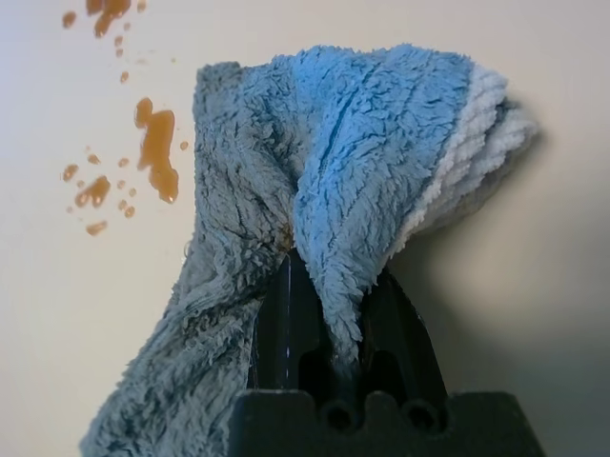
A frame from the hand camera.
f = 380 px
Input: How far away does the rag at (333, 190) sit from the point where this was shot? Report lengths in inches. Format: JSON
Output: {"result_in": 3.8}
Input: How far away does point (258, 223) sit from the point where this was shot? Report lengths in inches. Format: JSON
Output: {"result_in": 4.5}
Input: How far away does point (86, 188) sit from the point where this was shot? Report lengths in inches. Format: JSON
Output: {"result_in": 7.7}
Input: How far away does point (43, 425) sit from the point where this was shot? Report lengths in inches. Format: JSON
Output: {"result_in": 6.6}
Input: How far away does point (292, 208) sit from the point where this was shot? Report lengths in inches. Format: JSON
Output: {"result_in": 4.4}
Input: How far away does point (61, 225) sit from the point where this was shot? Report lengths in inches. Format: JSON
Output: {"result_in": 7.7}
